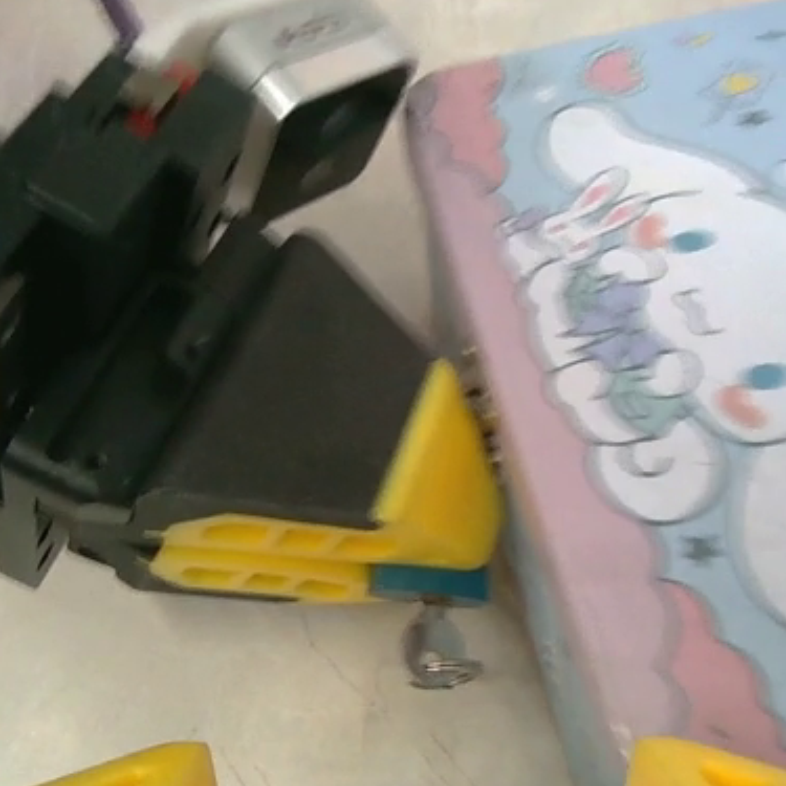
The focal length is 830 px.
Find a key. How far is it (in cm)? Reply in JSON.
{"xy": [439, 655], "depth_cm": 20.1}
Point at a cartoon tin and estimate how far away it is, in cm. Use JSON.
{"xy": [753, 388], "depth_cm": 14.4}
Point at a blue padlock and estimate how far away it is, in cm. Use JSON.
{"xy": [430, 581], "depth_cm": 16.4}
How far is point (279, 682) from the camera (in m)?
0.201
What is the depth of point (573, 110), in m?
0.186
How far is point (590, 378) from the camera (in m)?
0.149
